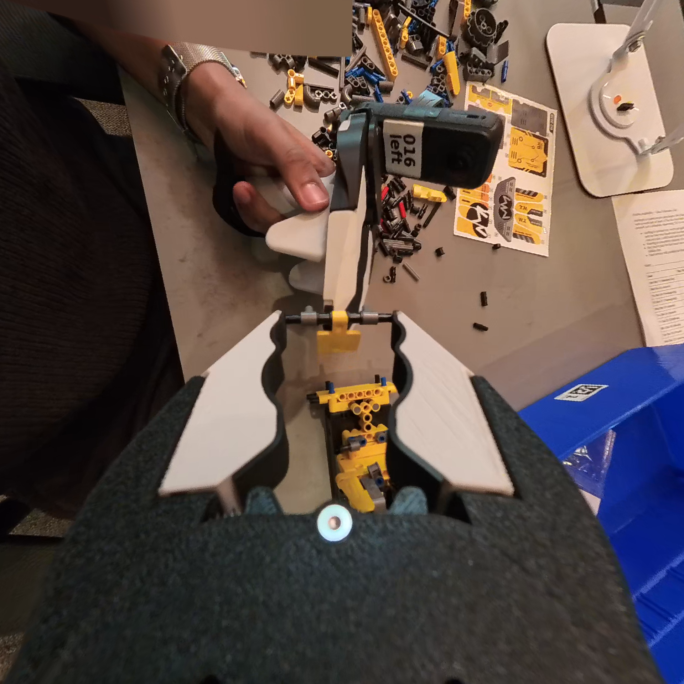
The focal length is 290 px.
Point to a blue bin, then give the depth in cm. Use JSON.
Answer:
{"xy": [610, 425], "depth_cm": 22.3}

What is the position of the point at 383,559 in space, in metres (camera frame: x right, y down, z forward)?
(0.007, 0.036, 0.048)

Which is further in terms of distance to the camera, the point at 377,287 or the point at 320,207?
the point at 377,287

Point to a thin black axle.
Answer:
(385, 318)

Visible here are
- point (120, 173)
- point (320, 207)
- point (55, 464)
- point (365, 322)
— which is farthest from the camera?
point (120, 173)

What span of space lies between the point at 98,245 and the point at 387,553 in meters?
0.34

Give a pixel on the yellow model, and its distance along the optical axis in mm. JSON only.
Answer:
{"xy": [361, 436], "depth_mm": 231}

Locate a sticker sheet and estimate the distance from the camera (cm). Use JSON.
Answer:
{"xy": [503, 166], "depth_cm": 34.0}

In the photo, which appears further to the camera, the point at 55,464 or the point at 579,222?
the point at 579,222

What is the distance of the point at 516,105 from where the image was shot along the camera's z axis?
1.143ft

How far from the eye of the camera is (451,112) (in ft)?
0.65

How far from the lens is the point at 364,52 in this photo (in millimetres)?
303

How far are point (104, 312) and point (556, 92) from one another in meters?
0.58

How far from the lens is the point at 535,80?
358mm

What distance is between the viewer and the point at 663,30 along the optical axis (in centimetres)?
41.4

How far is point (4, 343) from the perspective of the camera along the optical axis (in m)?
0.20

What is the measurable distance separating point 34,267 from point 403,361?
275mm

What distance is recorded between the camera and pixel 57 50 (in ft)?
0.96

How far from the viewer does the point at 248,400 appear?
0.274 ft

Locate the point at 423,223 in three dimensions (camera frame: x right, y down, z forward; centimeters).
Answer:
(8.8, -12.9, 31.2)

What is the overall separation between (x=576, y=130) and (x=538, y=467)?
0.49 m
